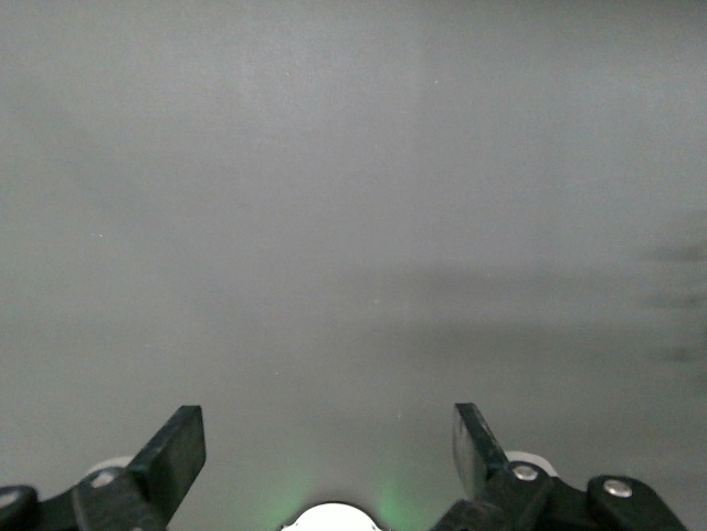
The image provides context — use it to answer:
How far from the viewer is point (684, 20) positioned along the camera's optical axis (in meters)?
0.495

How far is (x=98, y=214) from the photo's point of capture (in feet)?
1.887

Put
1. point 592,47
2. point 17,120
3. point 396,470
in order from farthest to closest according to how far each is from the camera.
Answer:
1. point 396,470
2. point 17,120
3. point 592,47

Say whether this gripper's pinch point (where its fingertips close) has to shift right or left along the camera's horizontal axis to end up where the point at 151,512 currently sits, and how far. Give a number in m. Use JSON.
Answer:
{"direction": "left", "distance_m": 0.032}

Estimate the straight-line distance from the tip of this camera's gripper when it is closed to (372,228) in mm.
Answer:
422

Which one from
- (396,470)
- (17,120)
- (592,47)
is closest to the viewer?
(592,47)

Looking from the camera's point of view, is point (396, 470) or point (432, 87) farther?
point (396, 470)

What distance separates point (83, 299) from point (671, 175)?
810 mm

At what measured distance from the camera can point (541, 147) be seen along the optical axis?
0.536m

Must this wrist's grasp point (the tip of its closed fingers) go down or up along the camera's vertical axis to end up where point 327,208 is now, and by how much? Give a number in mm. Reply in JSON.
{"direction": "up", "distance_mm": 143}

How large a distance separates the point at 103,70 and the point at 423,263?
47.5 centimetres

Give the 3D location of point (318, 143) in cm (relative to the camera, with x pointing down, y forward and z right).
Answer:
(-16.1, 54.3, -4.9)

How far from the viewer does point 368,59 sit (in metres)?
0.516

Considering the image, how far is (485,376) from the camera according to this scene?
61.7cm

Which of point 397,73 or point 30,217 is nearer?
point 397,73

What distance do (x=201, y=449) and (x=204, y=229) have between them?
465 mm

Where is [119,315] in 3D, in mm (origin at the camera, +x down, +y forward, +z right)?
(65, 611, -341)

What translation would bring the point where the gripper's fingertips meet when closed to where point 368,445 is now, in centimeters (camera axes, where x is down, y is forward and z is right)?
(20.5, 49.0, 2.8)

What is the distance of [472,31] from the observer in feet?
1.655

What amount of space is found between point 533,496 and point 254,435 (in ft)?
2.056

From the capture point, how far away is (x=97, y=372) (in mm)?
635

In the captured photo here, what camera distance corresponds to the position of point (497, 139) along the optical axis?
1.755ft

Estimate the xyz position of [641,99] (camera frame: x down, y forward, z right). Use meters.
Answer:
(-0.209, 0.518, 0.347)

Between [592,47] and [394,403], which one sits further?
[394,403]

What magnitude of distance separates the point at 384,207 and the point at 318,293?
14.9 cm

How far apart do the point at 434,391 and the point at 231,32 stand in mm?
546

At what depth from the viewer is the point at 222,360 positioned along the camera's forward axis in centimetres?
62.4
